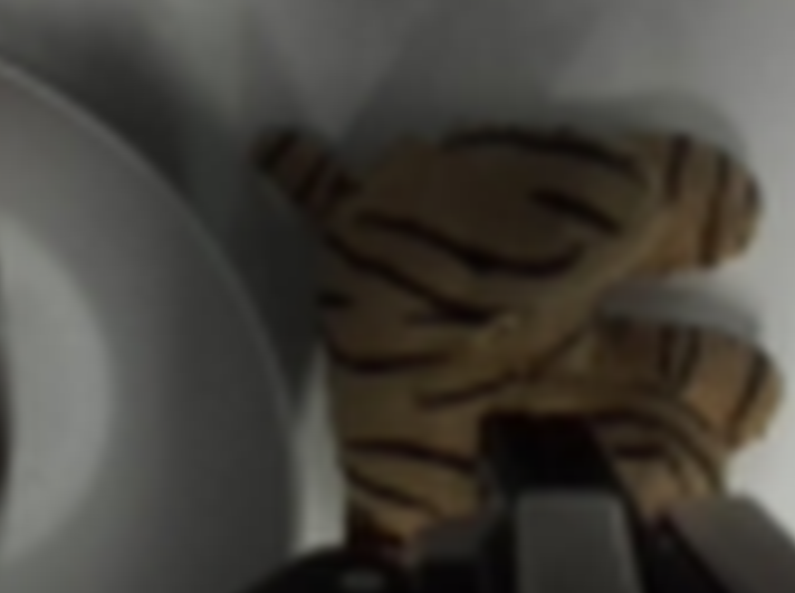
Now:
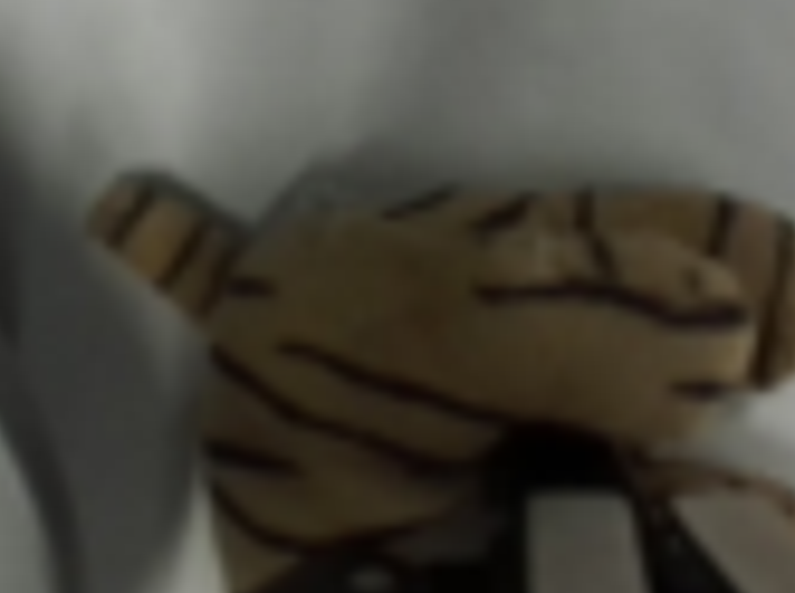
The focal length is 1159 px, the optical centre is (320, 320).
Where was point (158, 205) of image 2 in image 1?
[293, 146]
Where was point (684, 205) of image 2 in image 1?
[650, 143]
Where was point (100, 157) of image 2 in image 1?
[243, 126]
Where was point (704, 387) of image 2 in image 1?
[665, 252]
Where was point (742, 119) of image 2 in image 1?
[684, 76]
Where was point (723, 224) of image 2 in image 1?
[674, 148]
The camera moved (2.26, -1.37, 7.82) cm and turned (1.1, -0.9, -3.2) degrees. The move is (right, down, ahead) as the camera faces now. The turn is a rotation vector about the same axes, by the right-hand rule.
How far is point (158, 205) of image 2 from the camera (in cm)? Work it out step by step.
Same point in image 1: (293, 146)
Lens distortion: small
Corrected for the turn = (293, 146) rotated by (-1.1, 0.9, 3.2) degrees = (320, 168)
Shift in x = 320 - 158 = 162 px
Pixels from centre = 320 - 320 = 0 px
Depth = (focal length * move right - pixels from centre * move ahead) / shift = (1159 * 2.26 - 0 * 7.82) / 162 = (2619.34 - 0) / 162 = 2619.34 / 162 = 16.2 cm
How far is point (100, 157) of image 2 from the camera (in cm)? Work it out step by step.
Same point in image 1: (243, 126)
Lens distortion: small
Corrected for the turn = (243, 126) rotated by (-1.1, 0.9, 3.2) degrees = (272, 145)
Shift in x = 272 - 100 = 172 px
Pixels from centre = 272 - 320 = -48 px
Depth = (focal length * move right - pixels from centre * move ahead) / shift = (1159 * 2.26 - (-48) * 7.82) / 172 = (2619.34 - (-375.36)) / 172 = 2994.7 / 172 = 17.4 cm
